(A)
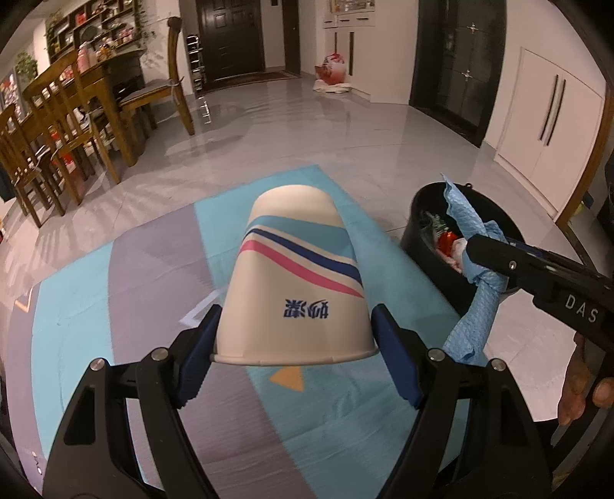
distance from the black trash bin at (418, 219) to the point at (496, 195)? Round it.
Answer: approximately 45 in
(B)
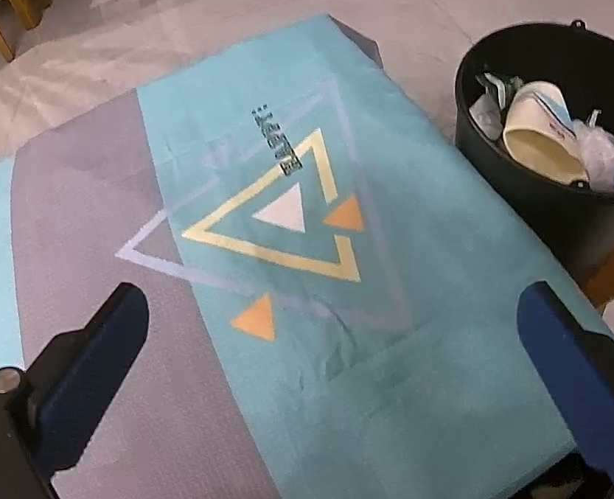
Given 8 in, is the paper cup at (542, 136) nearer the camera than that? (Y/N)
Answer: N
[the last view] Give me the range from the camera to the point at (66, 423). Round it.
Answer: approximately 3 in
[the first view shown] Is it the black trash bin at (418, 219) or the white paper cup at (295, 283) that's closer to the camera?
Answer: the white paper cup
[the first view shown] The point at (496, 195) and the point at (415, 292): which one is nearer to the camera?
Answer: the point at (415, 292)
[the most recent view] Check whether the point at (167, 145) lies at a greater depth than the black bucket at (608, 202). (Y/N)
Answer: Y
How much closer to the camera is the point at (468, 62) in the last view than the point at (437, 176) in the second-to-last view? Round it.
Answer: 26 in
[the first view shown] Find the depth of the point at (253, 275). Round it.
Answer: approximately 4 in
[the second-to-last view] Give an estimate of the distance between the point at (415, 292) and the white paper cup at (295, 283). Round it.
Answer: approximately 8 in
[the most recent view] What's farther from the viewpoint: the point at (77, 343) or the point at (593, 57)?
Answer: the point at (593, 57)
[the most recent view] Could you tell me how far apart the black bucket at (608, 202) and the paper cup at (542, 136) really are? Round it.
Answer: approximately 3 in
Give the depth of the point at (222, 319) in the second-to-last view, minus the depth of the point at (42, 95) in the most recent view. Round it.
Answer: -39 in
